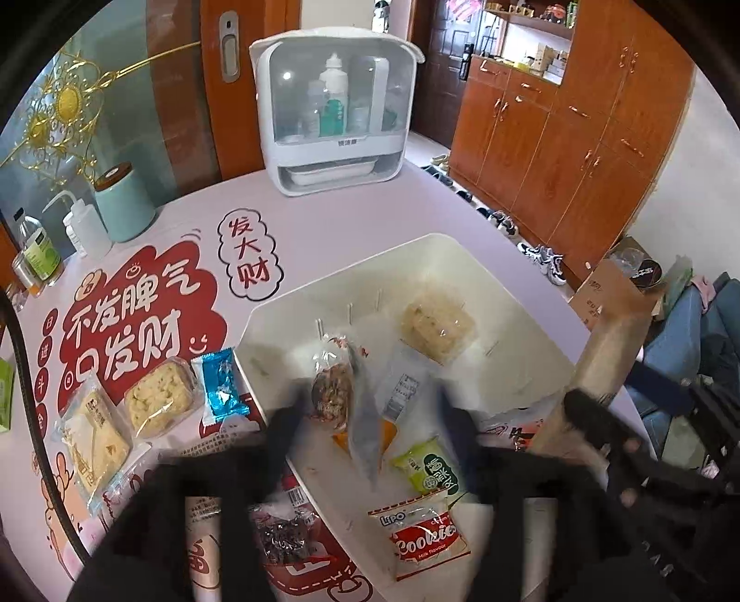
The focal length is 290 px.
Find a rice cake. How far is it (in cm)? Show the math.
Position in the image: (437, 324)
Opposite edges: (409, 304), (463, 348)
Size in the image = sqrt((463 - 409)^2 + (348 - 304)^2) = 70 px
Real size ≈ 7.5 cm
Distance from the camera = focal length * real size / size in the image = 290 * 7.5 / 70 = 31.1 cm
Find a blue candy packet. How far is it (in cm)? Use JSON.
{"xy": [222, 389], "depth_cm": 23.8}
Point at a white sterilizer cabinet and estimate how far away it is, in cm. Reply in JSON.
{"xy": [333, 106], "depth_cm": 36.6}
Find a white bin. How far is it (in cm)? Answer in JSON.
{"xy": [523, 318], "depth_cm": 24.1}
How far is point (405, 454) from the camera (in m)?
0.233
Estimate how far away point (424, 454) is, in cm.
22.3
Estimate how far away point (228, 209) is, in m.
0.433
